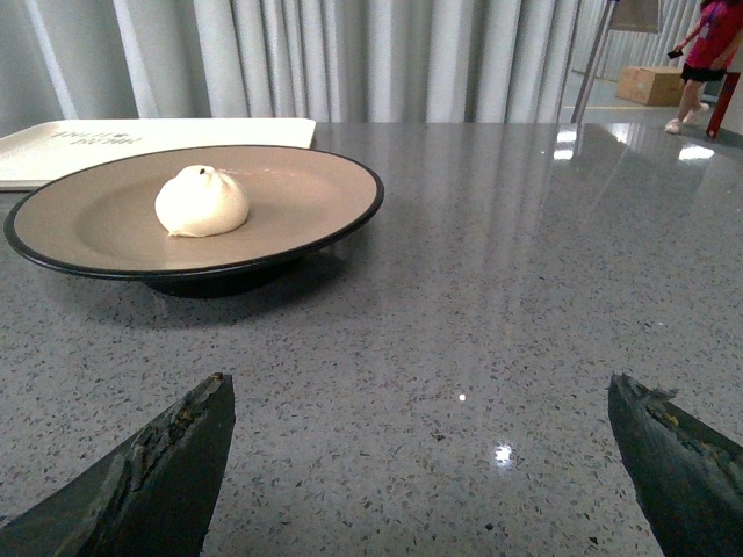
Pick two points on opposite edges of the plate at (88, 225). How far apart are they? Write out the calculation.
True span ≈ 20.9 cm
Opposite edges: (19, 252), (380, 180)
Apparent span = √((380 - 19)² + (252 - 180)²) = 368 px
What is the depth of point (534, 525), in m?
0.15
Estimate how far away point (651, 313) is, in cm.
26.3
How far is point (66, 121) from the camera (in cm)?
68.4
